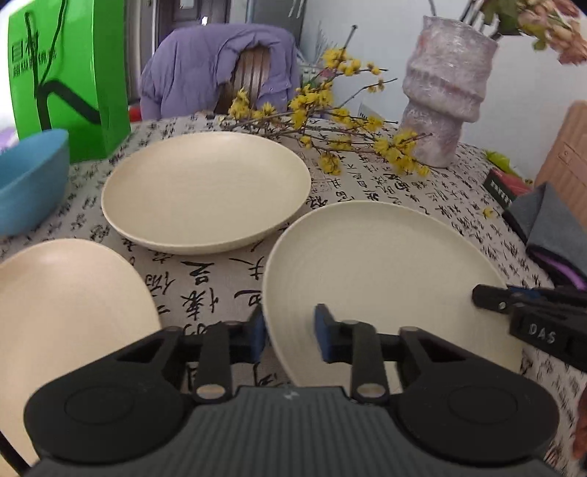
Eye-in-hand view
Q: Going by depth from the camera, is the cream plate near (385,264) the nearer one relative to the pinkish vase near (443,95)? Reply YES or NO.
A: YES.
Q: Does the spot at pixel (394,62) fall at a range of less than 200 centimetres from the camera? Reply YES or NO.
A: YES.
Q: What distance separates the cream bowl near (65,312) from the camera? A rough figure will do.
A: 14 centimetres.
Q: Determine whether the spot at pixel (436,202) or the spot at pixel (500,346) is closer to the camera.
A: The spot at pixel (500,346).
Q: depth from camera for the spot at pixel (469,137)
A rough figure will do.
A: 64 centimetres.
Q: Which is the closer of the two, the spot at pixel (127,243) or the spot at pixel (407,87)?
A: The spot at pixel (127,243).
